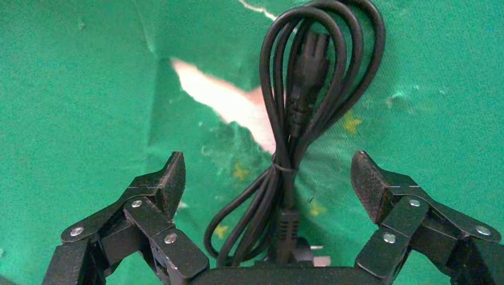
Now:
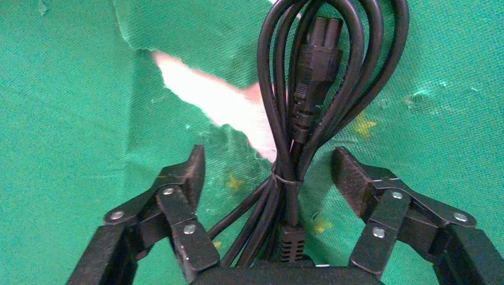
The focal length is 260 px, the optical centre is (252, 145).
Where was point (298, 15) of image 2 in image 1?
[294, 30]
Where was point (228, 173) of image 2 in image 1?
[235, 163]
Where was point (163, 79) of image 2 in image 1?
[180, 83]
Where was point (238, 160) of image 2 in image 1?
[243, 152]
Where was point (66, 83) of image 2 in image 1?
[97, 86]
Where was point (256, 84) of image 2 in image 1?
[259, 87]
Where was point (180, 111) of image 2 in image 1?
[194, 111]
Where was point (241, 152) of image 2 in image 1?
[245, 145]
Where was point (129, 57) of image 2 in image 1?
[153, 65]
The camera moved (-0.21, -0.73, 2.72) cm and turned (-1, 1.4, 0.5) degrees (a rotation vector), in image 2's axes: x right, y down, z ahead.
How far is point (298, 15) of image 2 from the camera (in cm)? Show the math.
In image 1: (294, 30)
Lens distortion: small
With the camera's turn undone = (294, 30) rotated by (1, -1.4, -0.5) degrees = (287, 25)
Shift in x = 287 - 298 = -11 px
Pixels from centre = 287 - 252 = 35 px
Depth = (focal length * move right - pixels from centre * move ahead) / shift = (260 * (-0.21) - 35 * 2.72) / (-11) = (-54.6 - 95.2) / (-11) = -149.8 / (-11) = 13.6 cm
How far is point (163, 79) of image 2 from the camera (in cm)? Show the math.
In image 1: (180, 83)
Lens distortion: small
With the camera's turn undone = (180, 83) rotated by (1, -1.4, -0.5) degrees = (172, 78)
Shift in x = 172 - 163 = 9 px, too small to triangulate
Estimated depth ≈ 16.4 cm
